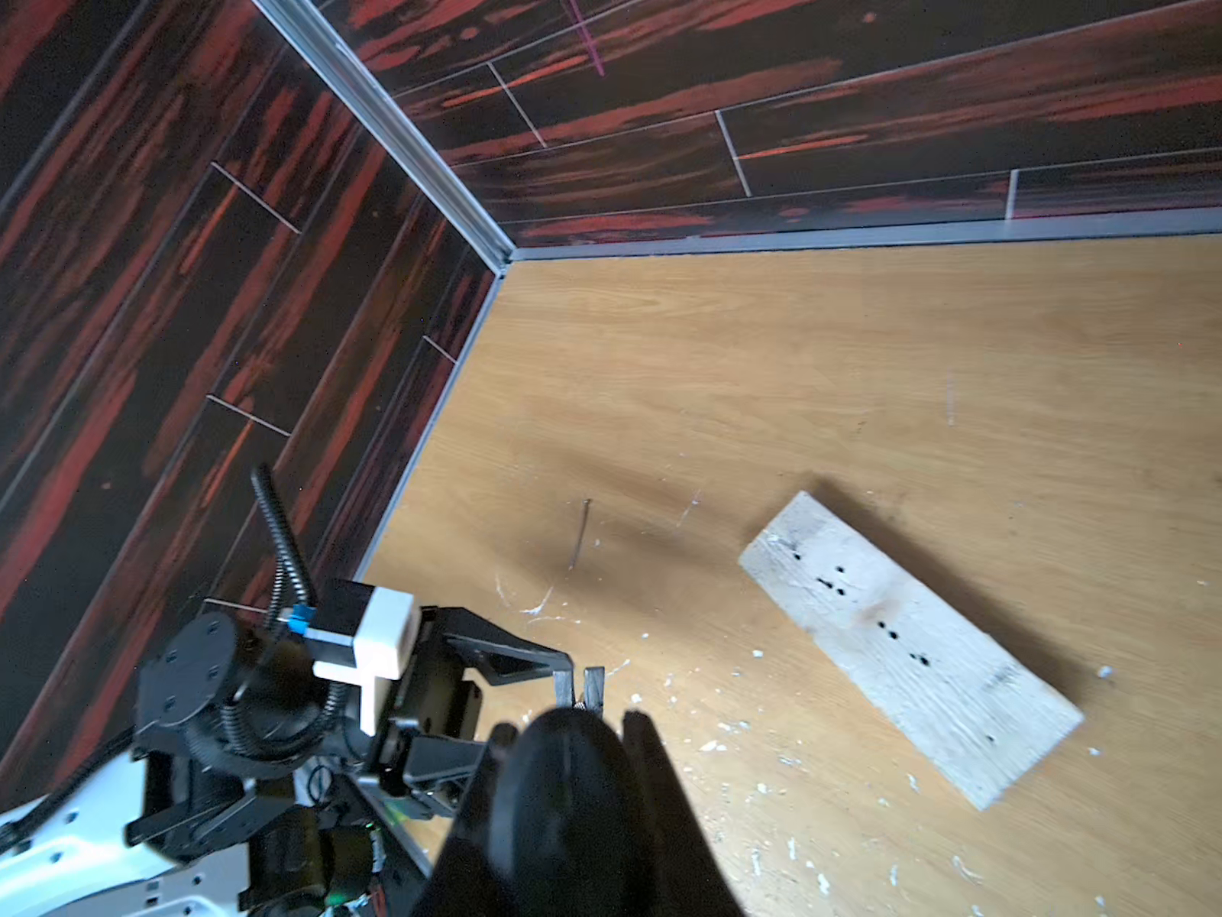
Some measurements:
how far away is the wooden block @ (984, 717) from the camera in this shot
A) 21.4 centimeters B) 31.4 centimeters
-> B)
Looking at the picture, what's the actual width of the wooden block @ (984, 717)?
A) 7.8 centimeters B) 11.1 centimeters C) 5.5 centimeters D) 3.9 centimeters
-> A)
